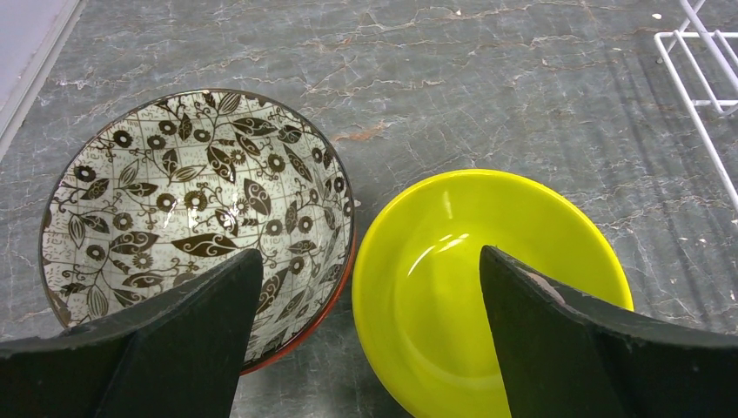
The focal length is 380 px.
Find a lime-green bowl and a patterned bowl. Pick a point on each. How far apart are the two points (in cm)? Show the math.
Lime-green bowl: at (467, 209), depth ≈ 19.0 cm
Patterned bowl: at (206, 178), depth ≈ 18.9 cm
Offset in the image plane ≈ 13.2 cm
Depth offset = 19.0 − 18.9 = 0.1 cm
Distance = √(offset in the image plane² + depth offset²) = √(13.2² + 0.1²) = 13.2 cm
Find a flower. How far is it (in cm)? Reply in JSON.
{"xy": [85, 174], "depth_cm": 15.0}
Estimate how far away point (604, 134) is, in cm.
24.8
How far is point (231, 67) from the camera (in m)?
0.275
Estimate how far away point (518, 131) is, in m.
0.249
